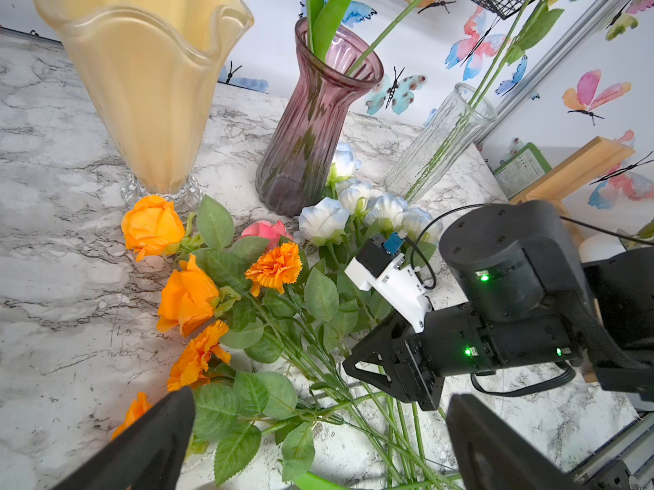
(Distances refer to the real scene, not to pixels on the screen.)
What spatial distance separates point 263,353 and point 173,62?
25.3 centimetres

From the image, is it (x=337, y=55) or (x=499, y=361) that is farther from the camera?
(x=337, y=55)

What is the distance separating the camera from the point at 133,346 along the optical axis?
271mm

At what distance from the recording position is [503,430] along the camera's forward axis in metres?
0.075

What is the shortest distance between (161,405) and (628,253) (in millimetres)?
270

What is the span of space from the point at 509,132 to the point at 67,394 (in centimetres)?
101.7

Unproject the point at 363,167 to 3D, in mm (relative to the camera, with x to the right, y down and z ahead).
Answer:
(73, -145, 558)

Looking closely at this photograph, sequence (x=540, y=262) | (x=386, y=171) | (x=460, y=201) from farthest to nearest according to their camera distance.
(x=460, y=201) → (x=386, y=171) → (x=540, y=262)

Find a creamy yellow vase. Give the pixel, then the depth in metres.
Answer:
(153, 94), 0.204 metres

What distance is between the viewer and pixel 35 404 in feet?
0.738

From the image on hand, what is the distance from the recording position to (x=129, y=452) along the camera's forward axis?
0.066 m

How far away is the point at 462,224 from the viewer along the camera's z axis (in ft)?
0.659

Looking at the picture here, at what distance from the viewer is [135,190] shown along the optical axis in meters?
0.327

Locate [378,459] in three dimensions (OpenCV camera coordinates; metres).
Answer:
(0.058, 0.230, 0.311)

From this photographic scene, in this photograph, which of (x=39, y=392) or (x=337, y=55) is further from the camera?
(x=337, y=55)

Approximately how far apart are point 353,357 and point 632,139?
0.751 m

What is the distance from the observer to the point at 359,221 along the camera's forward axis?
400 millimetres

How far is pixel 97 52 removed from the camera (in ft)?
0.544
